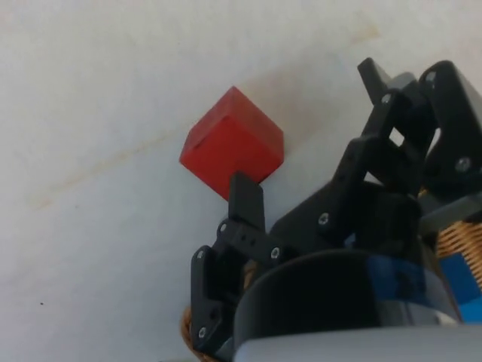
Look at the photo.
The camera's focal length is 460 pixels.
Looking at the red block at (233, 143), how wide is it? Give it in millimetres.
My estimate is 65 millimetres.
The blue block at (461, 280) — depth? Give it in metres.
It's about 0.336 metres away.
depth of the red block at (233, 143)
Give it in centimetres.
28.4 centimetres from the camera.
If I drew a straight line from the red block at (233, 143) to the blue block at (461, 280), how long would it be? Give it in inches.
7.8 inches
